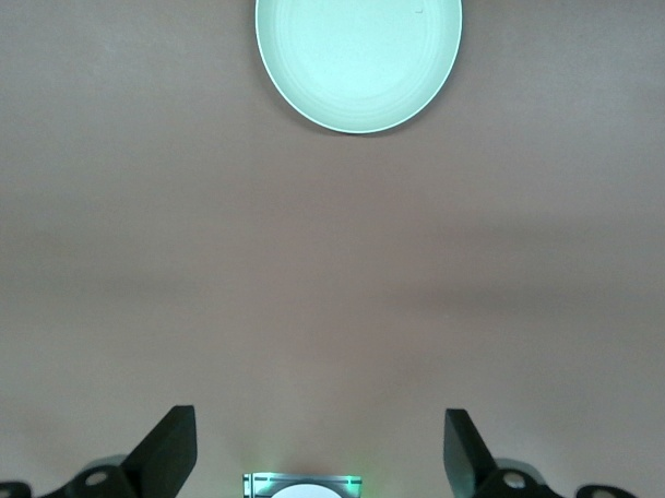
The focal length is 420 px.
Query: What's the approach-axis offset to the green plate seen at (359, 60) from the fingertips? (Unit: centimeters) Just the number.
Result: 35.6
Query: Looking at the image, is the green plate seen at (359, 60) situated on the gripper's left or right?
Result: right
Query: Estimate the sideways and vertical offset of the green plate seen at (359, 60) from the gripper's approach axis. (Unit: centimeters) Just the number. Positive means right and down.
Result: (2.3, -25.6)
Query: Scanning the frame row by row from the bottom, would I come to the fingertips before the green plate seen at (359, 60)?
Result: yes
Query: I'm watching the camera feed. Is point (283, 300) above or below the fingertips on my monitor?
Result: above
